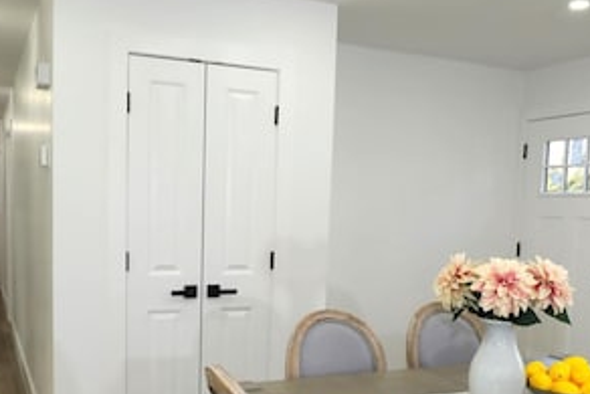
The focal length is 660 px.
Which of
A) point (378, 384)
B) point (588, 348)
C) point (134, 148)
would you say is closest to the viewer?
point (378, 384)

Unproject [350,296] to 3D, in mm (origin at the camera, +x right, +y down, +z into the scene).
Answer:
(383, 700, 4613)

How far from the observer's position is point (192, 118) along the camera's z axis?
330cm

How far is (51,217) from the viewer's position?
3.07m

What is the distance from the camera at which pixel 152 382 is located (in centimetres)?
320

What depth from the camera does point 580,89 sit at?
188 inches

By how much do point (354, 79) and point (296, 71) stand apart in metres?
1.17

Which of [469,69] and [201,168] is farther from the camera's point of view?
[469,69]

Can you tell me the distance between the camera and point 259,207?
347 centimetres

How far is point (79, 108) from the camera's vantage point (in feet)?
10.1

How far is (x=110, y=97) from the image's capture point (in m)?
3.12

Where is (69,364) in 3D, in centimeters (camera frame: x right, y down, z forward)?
(-107, 80, 304)

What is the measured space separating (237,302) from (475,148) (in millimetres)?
2490

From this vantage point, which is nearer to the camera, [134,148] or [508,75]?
[134,148]

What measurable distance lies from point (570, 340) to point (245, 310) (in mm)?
2550

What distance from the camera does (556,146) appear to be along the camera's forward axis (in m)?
4.98

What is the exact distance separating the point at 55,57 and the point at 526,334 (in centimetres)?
380

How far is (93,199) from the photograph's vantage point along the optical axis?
3.09 metres

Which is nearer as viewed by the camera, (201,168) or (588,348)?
(201,168)

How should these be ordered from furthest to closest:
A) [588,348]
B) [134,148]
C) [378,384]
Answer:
[588,348] > [134,148] > [378,384]

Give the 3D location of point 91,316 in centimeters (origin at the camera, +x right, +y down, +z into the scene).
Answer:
(-97, 57, 308)

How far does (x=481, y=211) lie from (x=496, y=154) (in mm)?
438

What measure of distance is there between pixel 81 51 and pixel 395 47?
7.53ft
